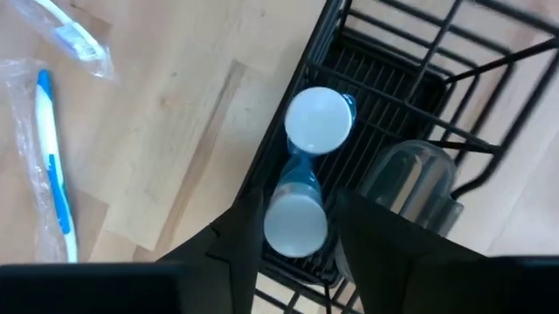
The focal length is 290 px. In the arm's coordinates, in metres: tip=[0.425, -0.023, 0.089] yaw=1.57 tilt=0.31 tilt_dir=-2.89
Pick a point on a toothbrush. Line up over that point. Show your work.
Toothbrush: pixel (79, 40)
Going straight down, the gripper lands at: (305, 203)
Gap right in the picture ~ -0.146 m
Gap up in the picture ~ 0.089 m
Picture right, in the arm's axes = (cos(yaw), sin(yaw)) = (cos(1.57), sin(1.57)) = (0.001, 1.000)
Picture up, in the arm's axes = (-sin(yaw), cos(yaw)) = (-1.000, 0.001)
Move = gap right * picture right + gap up * picture up = -0.146 * (0.001, 1.000) + 0.089 * (-1.000, 0.001) = (-0.089, -0.146) m
Goal = tip + move = (0.425, -0.023) + (-0.089, -0.146) = (0.336, -0.169) m
Length of the move = sqrt((-0.089)**2 + (-0.146)**2) = 0.171 m
Lined up before moving (within 0.02 m)? 0.171 >= 0.02, so no
